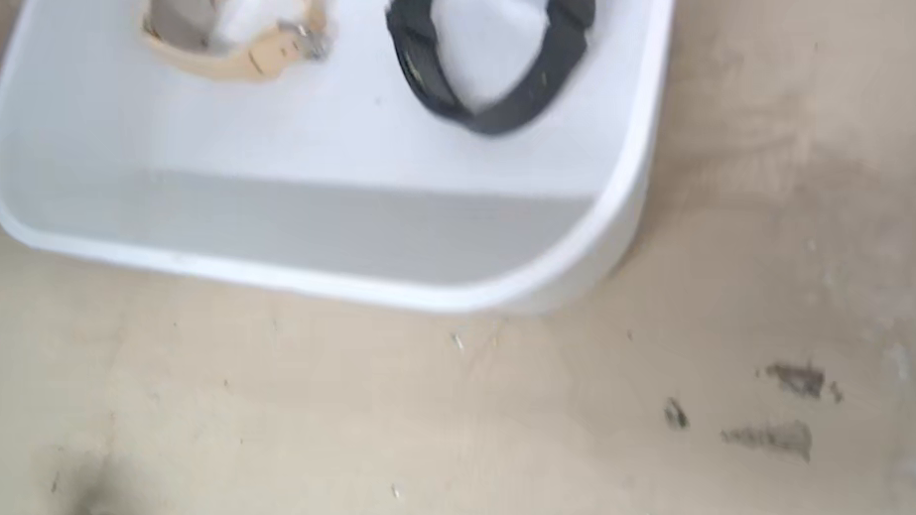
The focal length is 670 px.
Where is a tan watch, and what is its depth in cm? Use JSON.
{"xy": [289, 44], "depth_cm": 27.9}
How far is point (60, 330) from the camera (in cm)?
30.5
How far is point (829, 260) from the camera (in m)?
0.208
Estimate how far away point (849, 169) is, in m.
0.213
